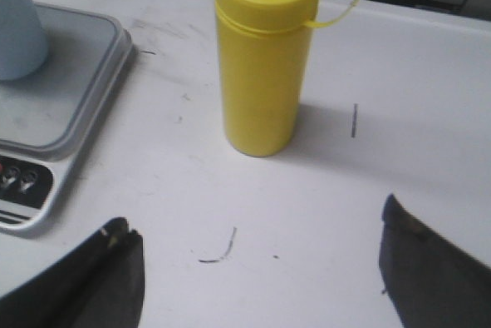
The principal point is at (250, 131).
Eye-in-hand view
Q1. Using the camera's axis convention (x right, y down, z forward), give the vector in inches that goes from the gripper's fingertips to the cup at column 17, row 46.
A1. (-7.0, -3.8, 7.6)

